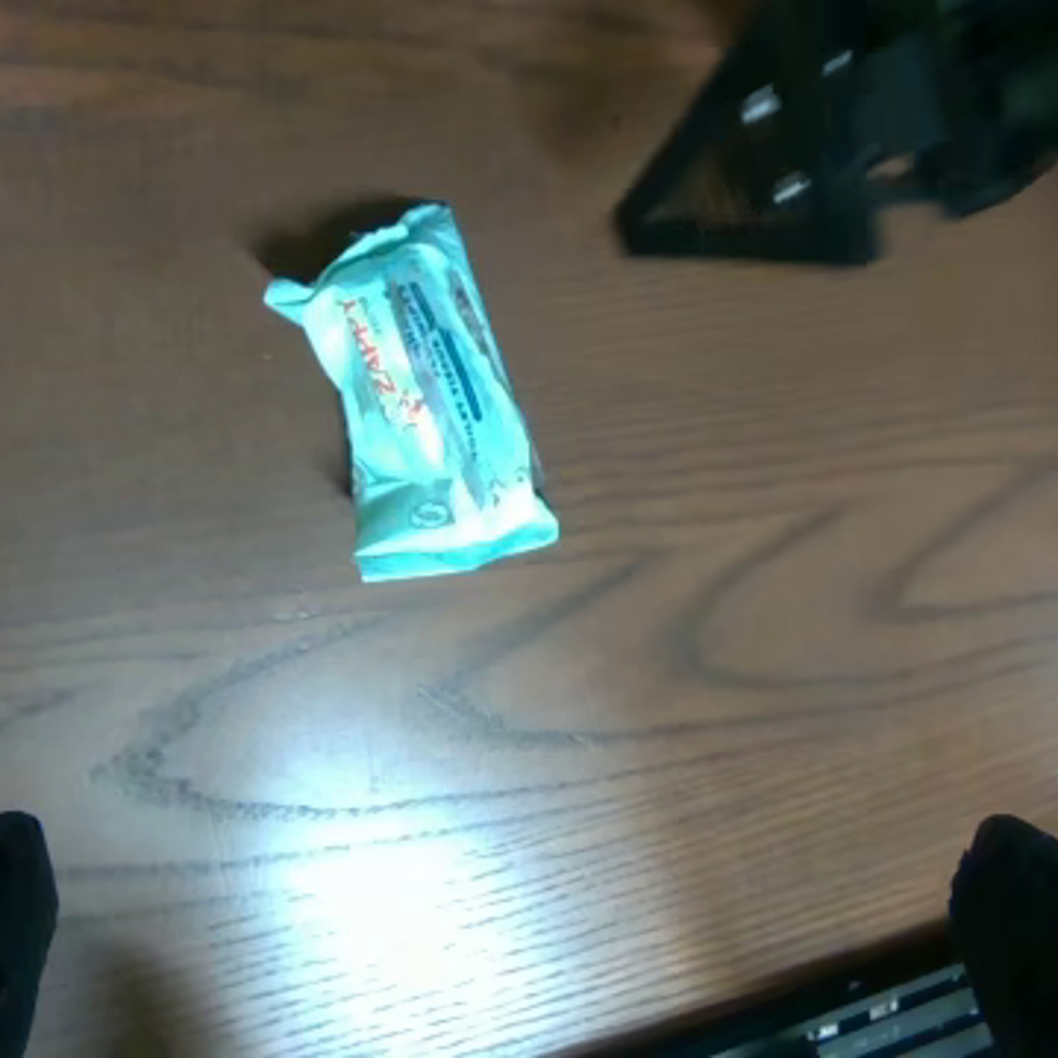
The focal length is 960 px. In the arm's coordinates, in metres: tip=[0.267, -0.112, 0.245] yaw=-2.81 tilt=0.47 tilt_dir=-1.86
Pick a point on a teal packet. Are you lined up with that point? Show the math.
Teal packet: pixel (389, 312)
Spot straight below the gripper: (292, 567)
Gap right in the picture ≈ 0.027 m
Gap up in the picture ≈ 0.085 m
Picture right, in the arm's axes = (cos(yaw), sin(yaw)) = (cos(-2.81), sin(-2.81)) = (-0.946, -0.326)
Picture up, in the arm's axes = (-sin(yaw), cos(yaw)) = (0.326, -0.946)
Move = gap right * picture right + gap up * picture up = 0.027 * (-0.946, -0.326) + 0.085 * (0.326, -0.946) = (0.002, -0.089) m
Goal = tip + move = (0.267, -0.112) + (0.002, -0.089) = (0.269, -0.201) m
Distance to move = sqrt(0.002^2 + (-0.089)^2) = 0.089 m
Lined up (within 0.02 m)? 0.089 >= 0.02, so no
